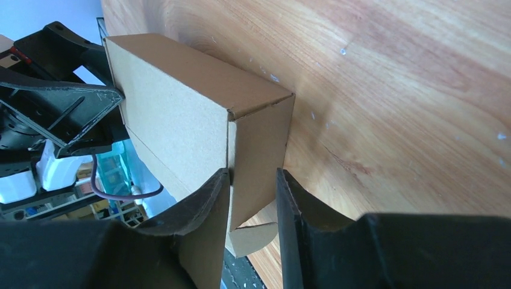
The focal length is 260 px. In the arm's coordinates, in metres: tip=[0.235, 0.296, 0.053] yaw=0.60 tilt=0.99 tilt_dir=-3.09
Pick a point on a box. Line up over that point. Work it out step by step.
Box: pixel (206, 112)
Going straight down, the gripper lands at: (249, 171)
Offset right in the image ~ -0.021 m
Offset up in the image ~ 0.034 m
Image right, in the arm's axes = (cos(yaw), sin(yaw)) = (cos(0.60), sin(0.60)) = (0.825, 0.565)
Image up, in the arm's axes = (-sin(yaw), cos(yaw)) = (-0.565, 0.825)
Move = offset right * image right + offset up * image up = -0.021 * (0.825, 0.565) + 0.034 * (-0.565, 0.825) = (-0.037, 0.016) m
Goal = tip + move = (0.235, 0.296) + (-0.037, 0.016) = (0.198, 0.312) m
Distance to move = sqrt((-0.037)**2 + 0.016**2) = 0.040 m
Lined up before moving (within 0.02 m)? 0.040 >= 0.02, so no
